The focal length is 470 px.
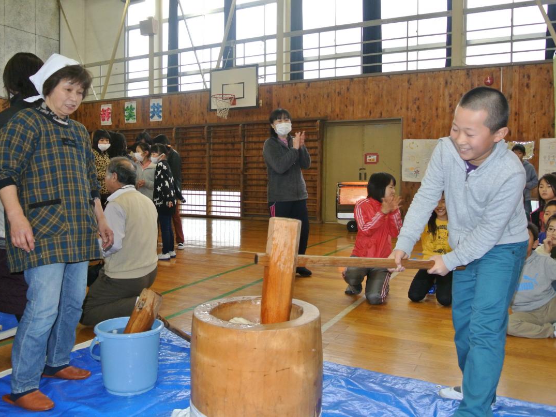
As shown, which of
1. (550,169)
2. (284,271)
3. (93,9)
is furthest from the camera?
(93,9)

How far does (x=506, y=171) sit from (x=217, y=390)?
1324mm

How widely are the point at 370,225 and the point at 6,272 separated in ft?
8.86

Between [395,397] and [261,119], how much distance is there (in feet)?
28.9

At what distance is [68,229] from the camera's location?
6.67 feet

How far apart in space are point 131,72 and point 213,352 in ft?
39.6

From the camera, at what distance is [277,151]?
15.5 ft

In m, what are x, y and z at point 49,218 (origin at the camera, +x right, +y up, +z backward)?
(-0.98, -0.04, -2.00)

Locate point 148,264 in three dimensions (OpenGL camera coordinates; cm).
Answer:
(-87, -38, -313)

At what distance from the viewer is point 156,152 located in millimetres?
6001

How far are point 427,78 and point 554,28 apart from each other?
2307mm

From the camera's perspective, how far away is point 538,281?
128 inches

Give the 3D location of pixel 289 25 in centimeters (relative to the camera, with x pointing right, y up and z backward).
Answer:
(26, 414, -1063)

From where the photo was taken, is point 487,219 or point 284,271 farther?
point 487,219

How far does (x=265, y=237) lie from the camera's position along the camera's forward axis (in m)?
7.82

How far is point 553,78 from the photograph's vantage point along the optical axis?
7933 millimetres

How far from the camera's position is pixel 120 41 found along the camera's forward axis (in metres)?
13.1

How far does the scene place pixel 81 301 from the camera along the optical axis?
89.9 inches

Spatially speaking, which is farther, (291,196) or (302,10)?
(302,10)

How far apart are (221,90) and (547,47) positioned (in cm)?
644

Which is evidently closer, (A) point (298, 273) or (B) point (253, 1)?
(A) point (298, 273)

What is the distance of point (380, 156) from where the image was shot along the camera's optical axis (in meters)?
9.56

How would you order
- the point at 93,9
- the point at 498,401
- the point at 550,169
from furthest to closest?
the point at 93,9
the point at 550,169
the point at 498,401
